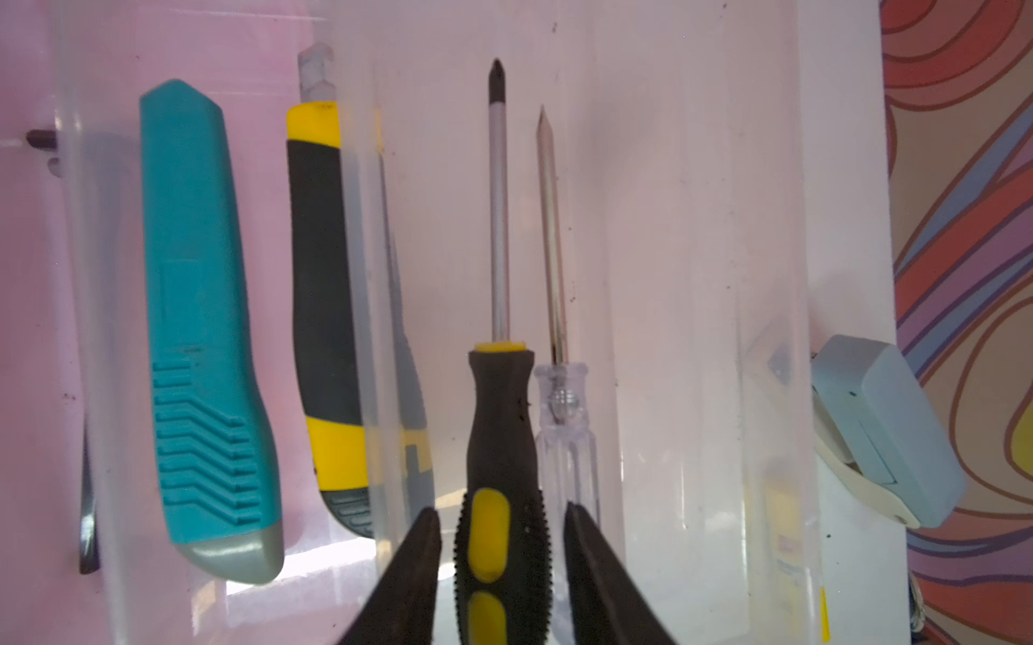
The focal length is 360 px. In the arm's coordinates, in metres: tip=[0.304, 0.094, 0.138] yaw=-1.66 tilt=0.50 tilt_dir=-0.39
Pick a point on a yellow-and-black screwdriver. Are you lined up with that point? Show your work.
Yellow-and-black screwdriver: pixel (503, 572)
Spot straight below the gripper: (491, 527)
Offset right in the image ≈ 0.002 m
Offset up in the image ≈ -0.007 m
Image right, in the arm's axes = (cos(yaw), sin(yaw)) = (cos(-1.66), sin(-1.66)) = (-0.089, -0.996)
Image up, in the arm's axes = (-sin(yaw), cos(yaw)) = (0.996, -0.089)
Move = offset right * image right + offset up * image up = 0.002 * (-0.089, -0.996) + (-0.007) * (0.996, -0.089) = (-0.007, -0.001) m
New position = tip + move = (0.304, 0.094) + (-0.007, -0.001) = (0.297, 0.093) m
Length of the move = sqrt((-0.007)^2 + (-0.001)^2) = 0.007 m
Lined up (within 0.02 m)? 0.007 < 0.02, so yes
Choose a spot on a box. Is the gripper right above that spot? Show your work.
Box: pixel (665, 86)
Spot straight below the gripper: (491, 527)
Offset right in the image ≈ 0.139 m
Offset up in the image ≈ 0.199 m
Image right, in the arm's axes = (cos(yaw), sin(yaw)) = (cos(-1.66), sin(-1.66)) = (-0.089, -0.996)
Image up, in the arm's axes = (-sin(yaw), cos(yaw)) = (0.996, -0.089)
Move = offset right * image right + offset up * image up = 0.139 * (-0.089, -0.996) + 0.199 * (0.996, -0.089) = (0.186, -0.156) m
New position = tip + move = (0.304, 0.094) + (0.186, -0.156) = (0.490, -0.062) m
Length of the move = sqrt(0.186^2 + (-0.156)^2) = 0.243 m
Lined up (within 0.02 m)? 0.243 >= 0.02, so no
